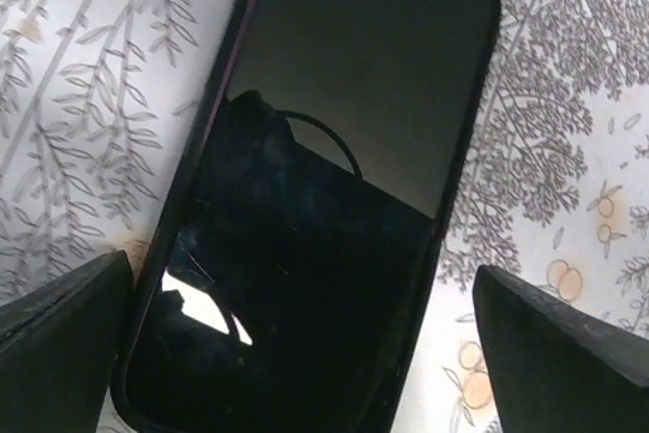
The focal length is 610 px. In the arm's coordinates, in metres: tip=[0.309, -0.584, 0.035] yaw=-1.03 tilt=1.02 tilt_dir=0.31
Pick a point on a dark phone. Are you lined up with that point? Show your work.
Dark phone: pixel (282, 291)
Spot straight below the gripper: (288, 278)
Gap right in the image: about -0.001 m
Gap up in the image: about -0.003 m
Image right, in the arm's axes = (cos(yaw), sin(yaw)) = (cos(-1.03), sin(-1.03)) = (0.515, -0.857)
Image up, in the arm's axes = (-sin(yaw), cos(yaw)) = (0.857, 0.515)
Move = gap right * image right + gap up * image up = -0.001 * (0.515, -0.857) + (-0.003) * (0.857, 0.515) = (-0.003, -0.001) m
Goal = tip + move = (0.309, -0.584) + (-0.003, -0.001) = (0.306, -0.585) m
Length of the move = sqrt((-0.003)^2 + (-0.001)^2) = 0.003 m
Lined up (within 0.02 m)? 0.003 < 0.02, so yes
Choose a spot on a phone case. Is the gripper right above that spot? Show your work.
Phone case: pixel (399, 351)
Spot straight below the gripper: (288, 278)
Gap right in the image: about 0.035 m
Gap up in the image: about -0.021 m
Image right, in the arm's axes = (cos(yaw), sin(yaw)) = (cos(-1.03), sin(-1.03)) = (0.515, -0.857)
Image up, in the arm's axes = (-sin(yaw), cos(yaw)) = (0.857, 0.515)
Move = gap right * image right + gap up * image up = 0.035 * (0.515, -0.857) + (-0.021) * (0.857, 0.515) = (0.000, -0.041) m
Goal = tip + move = (0.309, -0.584) + (0.000, -0.041) = (0.309, -0.625) m
Length of the move = sqrt(0.000^2 + (-0.041)^2) = 0.041 m
Lined up (within 0.02 m)? 0.041 >= 0.02, so no
